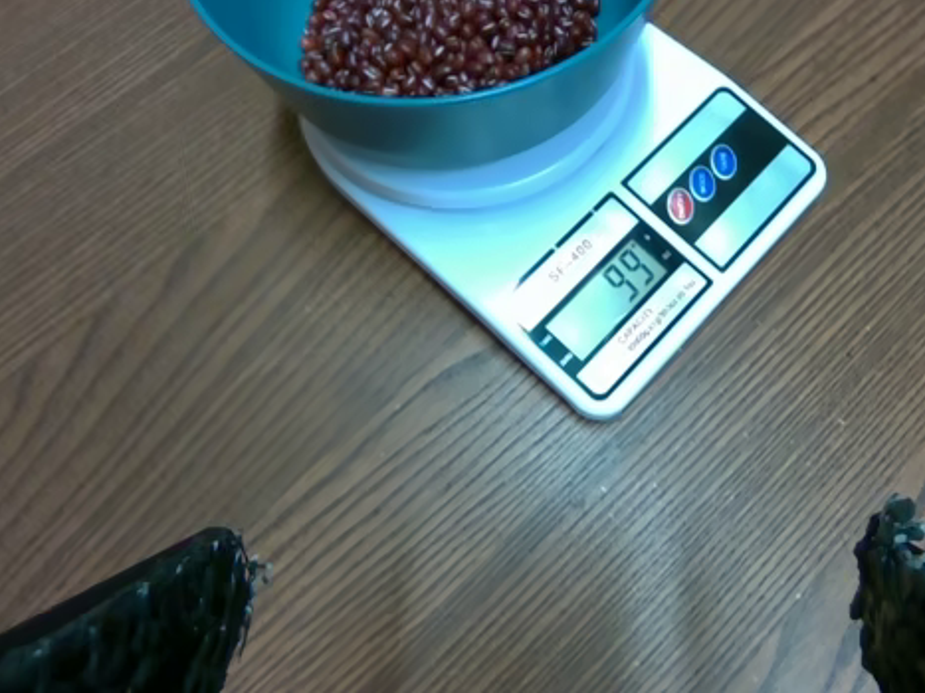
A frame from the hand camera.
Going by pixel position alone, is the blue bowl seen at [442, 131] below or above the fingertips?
above
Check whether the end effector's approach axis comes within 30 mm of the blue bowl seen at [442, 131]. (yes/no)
no
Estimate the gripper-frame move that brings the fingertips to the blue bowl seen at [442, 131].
left: 36 mm, then up: 42 mm, then forward: 136 mm
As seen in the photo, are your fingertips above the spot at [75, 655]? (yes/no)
yes
